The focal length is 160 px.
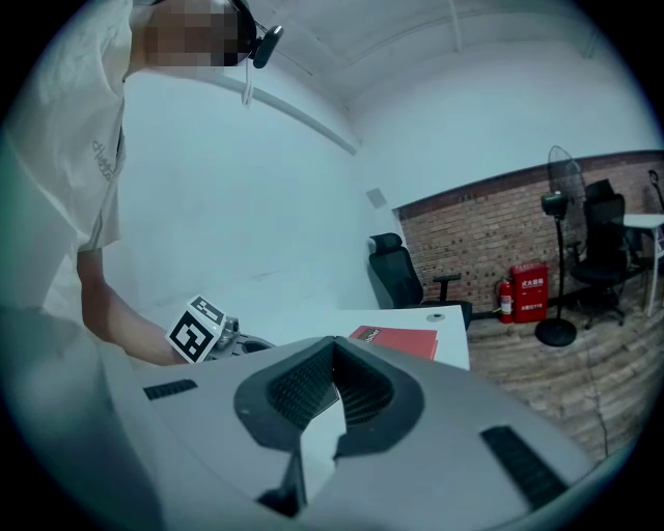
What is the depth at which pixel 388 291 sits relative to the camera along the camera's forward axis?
3.741 ft

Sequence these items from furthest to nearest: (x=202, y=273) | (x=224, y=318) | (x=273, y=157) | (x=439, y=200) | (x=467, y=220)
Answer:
1. (x=439, y=200)
2. (x=467, y=220)
3. (x=273, y=157)
4. (x=202, y=273)
5. (x=224, y=318)

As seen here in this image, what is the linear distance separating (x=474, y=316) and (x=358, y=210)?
1.68m

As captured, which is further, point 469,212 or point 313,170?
point 469,212

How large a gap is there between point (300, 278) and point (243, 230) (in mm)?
318

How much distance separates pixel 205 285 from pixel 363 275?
97.3 cm

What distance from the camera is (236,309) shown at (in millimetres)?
467

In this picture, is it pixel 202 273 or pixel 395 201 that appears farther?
pixel 395 201

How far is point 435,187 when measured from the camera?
1.29 metres

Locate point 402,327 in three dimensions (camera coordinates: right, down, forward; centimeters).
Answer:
(23.3, 21.5, 48.6)

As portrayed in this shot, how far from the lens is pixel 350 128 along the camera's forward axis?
5.039 ft

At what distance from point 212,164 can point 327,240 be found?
677 millimetres

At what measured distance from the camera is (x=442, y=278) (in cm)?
116.1

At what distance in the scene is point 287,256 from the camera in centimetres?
67.9

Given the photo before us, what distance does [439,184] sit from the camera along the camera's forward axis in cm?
125.6

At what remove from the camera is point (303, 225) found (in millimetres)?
786

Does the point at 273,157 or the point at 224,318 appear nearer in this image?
the point at 224,318

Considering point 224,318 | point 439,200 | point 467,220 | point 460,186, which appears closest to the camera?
point 224,318

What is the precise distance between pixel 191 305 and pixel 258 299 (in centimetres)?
39.0

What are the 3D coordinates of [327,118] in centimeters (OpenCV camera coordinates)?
(-5.6, -134.8, 114.6)

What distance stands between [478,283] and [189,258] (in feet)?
7.02

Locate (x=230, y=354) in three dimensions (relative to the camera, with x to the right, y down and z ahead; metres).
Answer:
(-0.144, 0.127, 0.180)

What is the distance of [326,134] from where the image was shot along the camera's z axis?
1164mm
